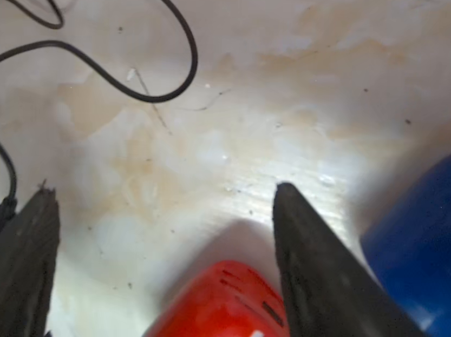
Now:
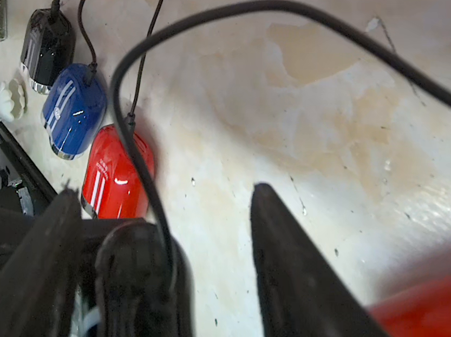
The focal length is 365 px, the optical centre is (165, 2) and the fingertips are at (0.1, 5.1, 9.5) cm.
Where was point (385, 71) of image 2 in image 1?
[143, 111]
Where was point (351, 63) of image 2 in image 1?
[120, 109]
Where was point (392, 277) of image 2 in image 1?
[168, 288]
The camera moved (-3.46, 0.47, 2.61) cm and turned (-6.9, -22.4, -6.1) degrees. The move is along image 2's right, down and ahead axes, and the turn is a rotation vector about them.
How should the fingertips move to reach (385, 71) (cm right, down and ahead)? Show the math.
Match in image 1: (143, 111)
Lens distortion: small
With the camera's turn undone = (143, 111) rotated by (6.9, 22.4, 6.1) degrees = (279, 73)
Disparity in x = 279 - 385 = -106 px
Pixels from centre = 279 - 165 = 114 px
Depth = (focal length × move right - pixels from centre × move ahead) / disparity = (365 × (-3.46) - 114 × 2.61) / (-106) = (-1262.9 - 297.54) / (-106) = -1560.44 / (-106) = 14.7 cm
Right of the camera ≈ 8.9 cm
Down from the camera ≈ 2.6 cm
Offset = (right, down, depth) - fingertips = (8.9, 2.6, 14.7) - (0.1, 5.1, 9.5) = (8.8, -2.5, 5.2) cm
Between the fingers? no
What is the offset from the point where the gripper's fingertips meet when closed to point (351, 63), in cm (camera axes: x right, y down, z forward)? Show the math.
Match in image 1: (120, 109)
Lens distortion: small
With the camera's turn undone = (120, 109) rotated by (6.9, 22.4, 6.1) degrees = (256, 67)
Disparity in x = 256 - 351 = -95 px
Pixels from centre = 256 - 165 = 91 px
Depth = (focal length × move right - pixels from centre × move ahead) / disparity = (365 × (-3.46) - 91 × 2.61) / (-95) = (-1262.9 - 237.51) / (-95) = -1500.41 / (-95) = 15.8 cm
Right of the camera = (x - centre x) × depth / focal length = (351 - 165) × 15.8 / 365 = 8.1 cm
Down from the camera = (y - centre y) × depth / focal length = (63 - 2) × 15.8 / 365 = 2.6 cm
Offset = (right, down, depth) - fingertips = (8.1, 2.6, 15.8) - (0.1, 5.1, 9.5) = (8.0, -2.5, 6.3) cm
Between the fingers? no
